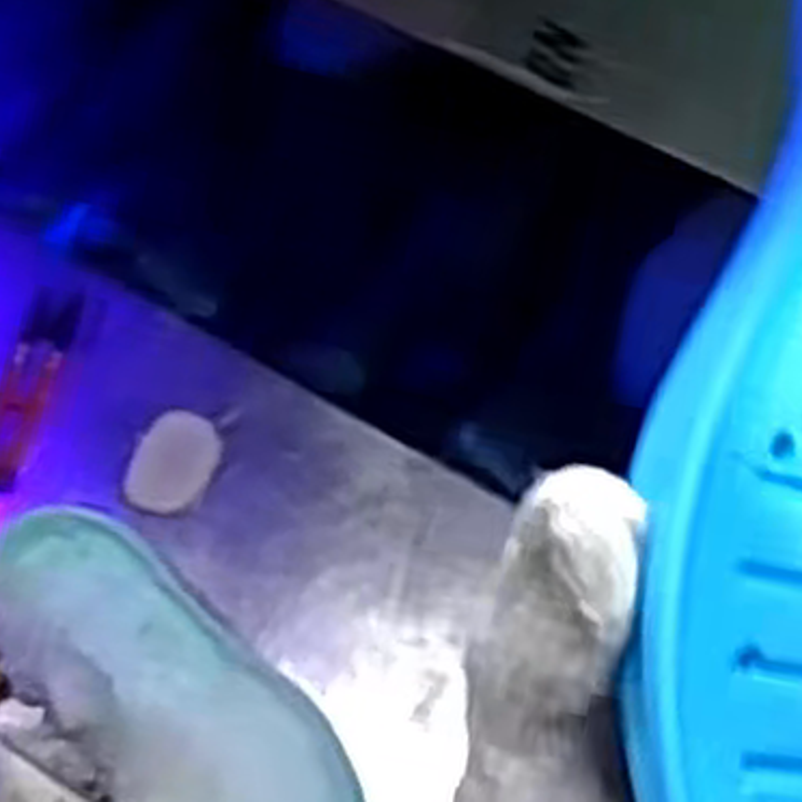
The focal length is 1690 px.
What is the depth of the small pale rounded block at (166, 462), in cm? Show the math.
Edge pixels: (197, 414), (148, 513)
Physical span ≈ 4.8 cm
Span in pixels = √((197 − 148)² + (513 − 414)²) = 110 px
Distance = focal length × physical span / span in pixels = 1690 × 4.8 / 110 = 73.7 cm
